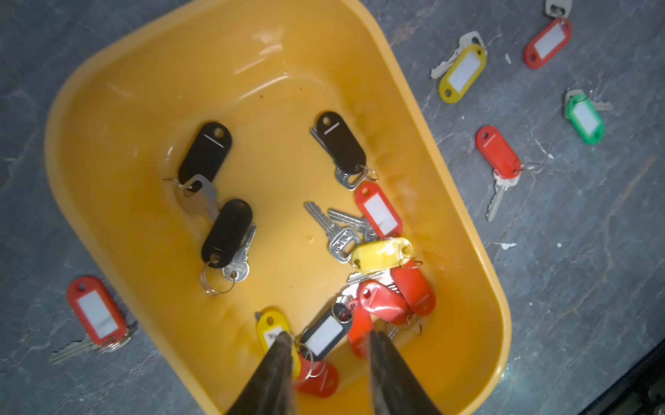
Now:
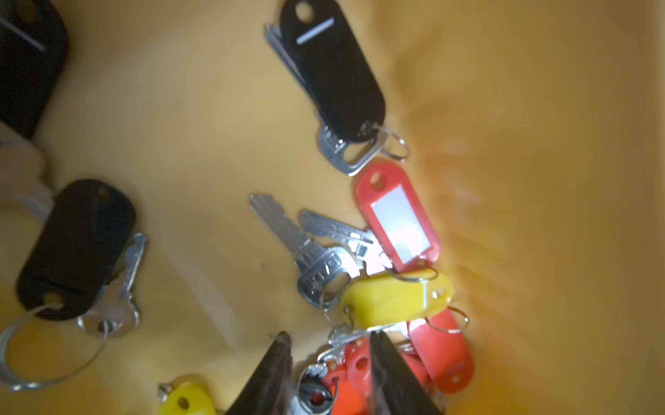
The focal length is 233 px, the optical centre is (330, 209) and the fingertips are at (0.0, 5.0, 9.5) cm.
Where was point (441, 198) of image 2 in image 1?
[398, 197]
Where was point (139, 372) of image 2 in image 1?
[245, 304]
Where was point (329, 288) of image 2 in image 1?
[345, 250]
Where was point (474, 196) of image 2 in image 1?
[415, 194]
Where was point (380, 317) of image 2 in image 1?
[375, 266]
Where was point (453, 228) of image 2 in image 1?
[407, 213]
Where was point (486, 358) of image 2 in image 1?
[440, 291]
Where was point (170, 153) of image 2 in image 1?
[268, 184]
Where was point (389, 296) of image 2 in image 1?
[378, 253]
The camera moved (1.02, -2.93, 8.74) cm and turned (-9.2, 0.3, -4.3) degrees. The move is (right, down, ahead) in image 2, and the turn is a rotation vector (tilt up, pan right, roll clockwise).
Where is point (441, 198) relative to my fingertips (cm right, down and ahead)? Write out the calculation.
Match in image 1: (398, 197)
Lens distortion: small
With the camera's turn undone = (398, 197) rotated by (9.2, -0.3, 4.3) degrees = (400, 164)
Disparity in x = 400 − 441 = -41 px
Pixels from centre = 400 − 330 = 70 px
Depth = (focal length × move right − pixels from centre × move ahead) ÷ disparity = (233 × 1.02 − 70 × 8.74) ÷ (-41) = (237.66 − 611.8) ÷ (-41) = -374.14 ÷ (-41) = 9.1 cm
Right of the camera = (x − centre x) × depth ÷ focal length = (441 − 330) × 9.1 ÷ 233 = 4.3 cm
Down from the camera = (y − centre y) × depth ÷ focal length = (198 − 209) × 9.1 ÷ 233 = -0.4 cm
Offset = (right, down, depth) − fingertips = (4.3, -0.4, 9.1) − (0.0, 5.0, 9.5) = (4.3, -5.4, -0.4) cm
Between the fingers? no
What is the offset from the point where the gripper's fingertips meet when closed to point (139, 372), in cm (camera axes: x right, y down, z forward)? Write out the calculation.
Match in image 1: (245, 304)
Lens distortion: small
With the camera's turn undone = (245, 304) rotated by (9.2, -0.3, 4.3) degrees = (243, 257)
Disparity in y = 257 − 372 = -115 px
Pixels from centre = 257 − 209 = 48 px
Depth = (focal length × move down − pixels from centre × move ahead) ÷ disparity = (233 × (-2.93) − 48 × 8.74) ÷ (-115) = (-682.69 − 419.52) ÷ (-115) = -1102.21 ÷ (-115) = 9.6 cm
Right of the camera ≈ -7.9 cm
Down from the camera ≈ 6.3 cm
Offset = (right, down, depth) − fingertips = (-7.9, 6.3, 9.6) − (0.0, 5.0, 9.5) = (-7.9, 1.3, 0.1) cm
Between the fingers? no
